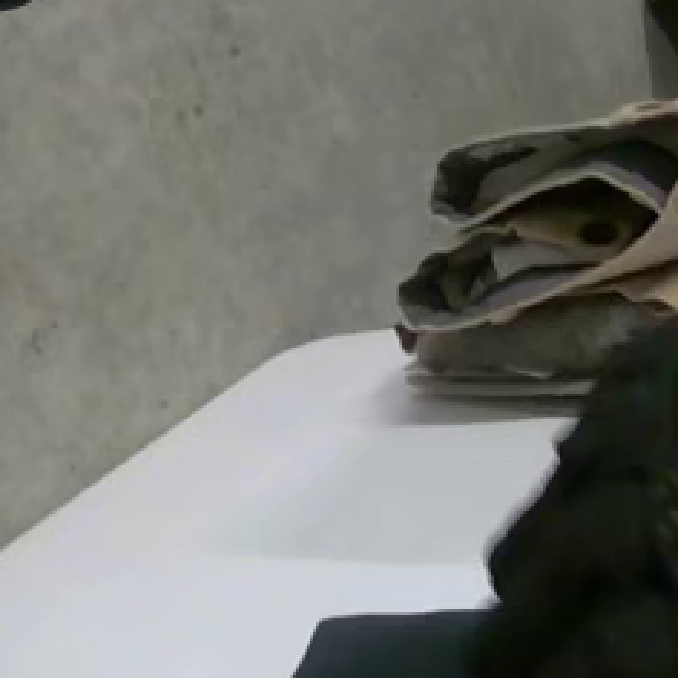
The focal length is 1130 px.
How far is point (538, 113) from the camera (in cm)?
135.9
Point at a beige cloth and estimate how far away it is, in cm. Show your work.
Position in the image: (650, 205)
Opposite edges: (577, 124), (611, 293)
Size in pixels = √((611 − 577)² + (293 − 124)²) = 172 px
Actual size ≈ 8.6 cm
Distance from the camera = focal length × actual size ÷ size in pixels = 1130 × 8.6 ÷ 172 = 56.5 cm
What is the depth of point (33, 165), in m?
0.774
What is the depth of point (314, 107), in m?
1.025
